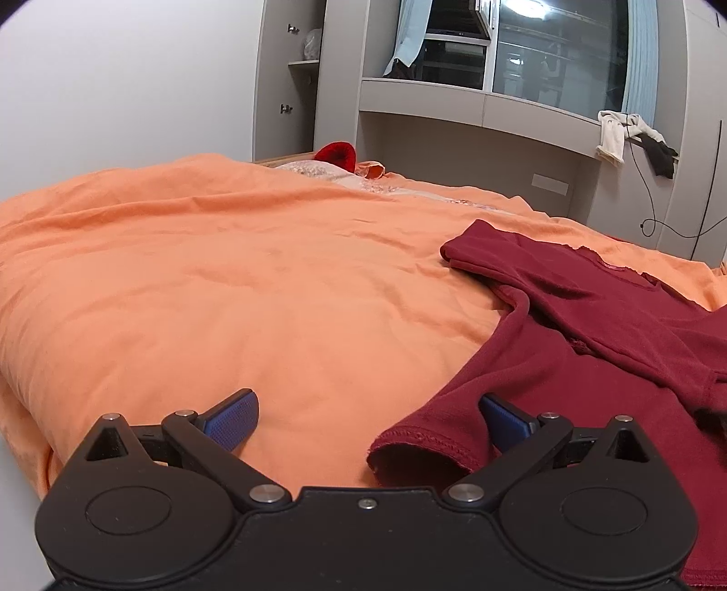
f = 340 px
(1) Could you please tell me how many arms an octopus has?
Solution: Eight arms.
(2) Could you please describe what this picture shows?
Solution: A black two-fingered gripper is over the edge of a bed with an orange cover, where a dark red garment is laid out, with a window and pale cabinets in the background.
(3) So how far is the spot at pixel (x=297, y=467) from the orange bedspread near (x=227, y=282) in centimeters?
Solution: distance from the spot at pixel (x=297, y=467) to the orange bedspread near (x=227, y=282) is roughly 19.2 centimeters
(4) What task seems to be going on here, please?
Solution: The gripper seems to be handling a garment on the bed, perhaps to fold it or spread it out.
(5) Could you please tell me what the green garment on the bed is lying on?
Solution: The garment is actually dark red, and it's lying on an orange bed cover.
